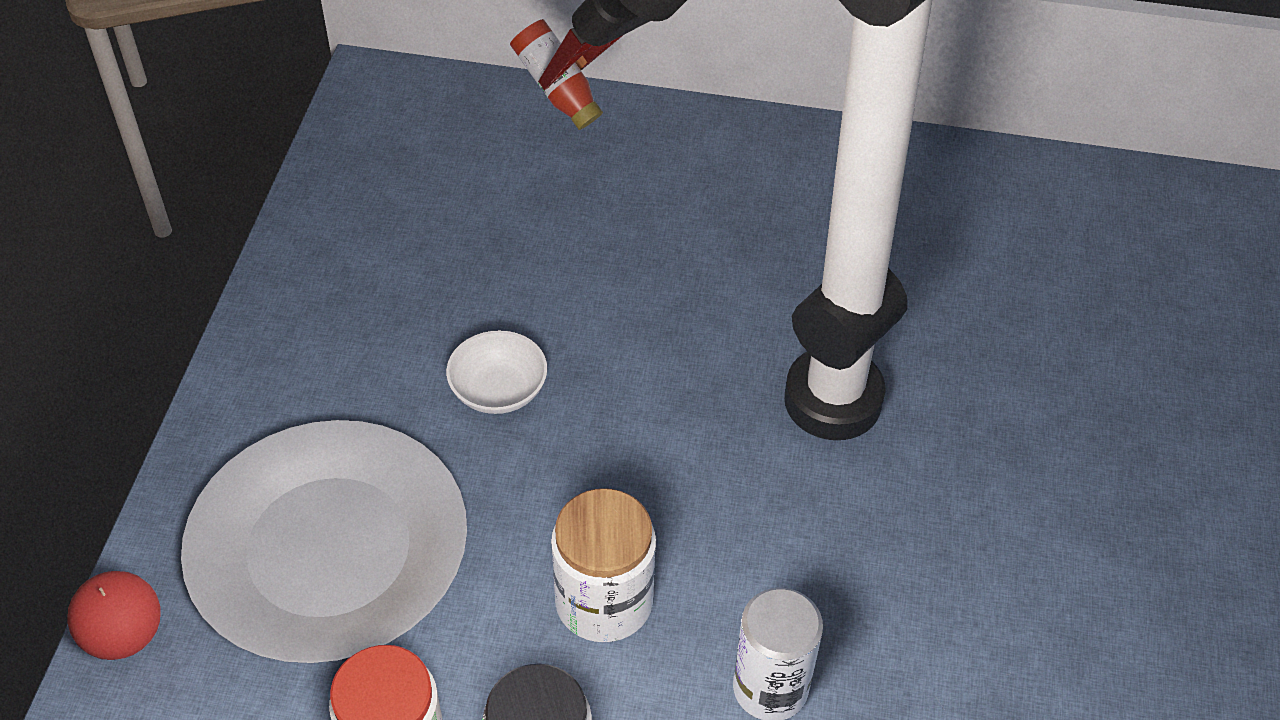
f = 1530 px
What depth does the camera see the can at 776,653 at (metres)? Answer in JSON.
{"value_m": 1.22}
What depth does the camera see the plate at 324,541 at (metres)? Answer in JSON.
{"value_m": 1.42}
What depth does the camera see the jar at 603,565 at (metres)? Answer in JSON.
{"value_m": 1.27}
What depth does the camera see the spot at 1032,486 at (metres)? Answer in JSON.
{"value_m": 1.47}
